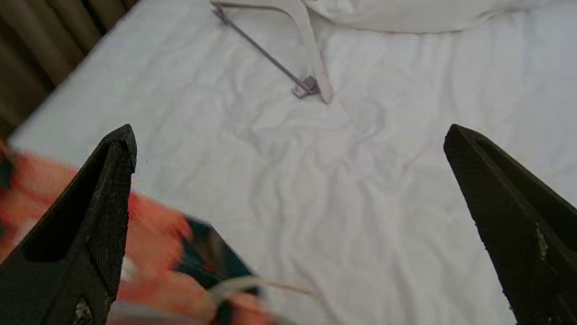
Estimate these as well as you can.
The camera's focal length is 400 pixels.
Operator: Less than 80 cm between the lens and the surface at (50,7)?
Robot: no
Operator: Is the surface at (386,21) in excess of 50 cm from the lens?
Robot: yes
Operator: Does the surface at (267,254) lie beyond 100 cm of the camera?
Robot: no
Operator: What's the camera's distance to the surface at (280,251)?
Robot: 60.0 cm
Operator: how far the surface at (50,7) from the surface at (386,21)
Robot: 126.6 cm
Operator: Guess how far the surface at (115,2) is from the lens.
Robot: 155.6 cm
Operator: the depth at the surface at (109,63)?
Robot: 91.9 cm
Operator: Kindly provide the distance between the surface at (172,99) and the surface at (115,2).
Robot: 100.8 cm
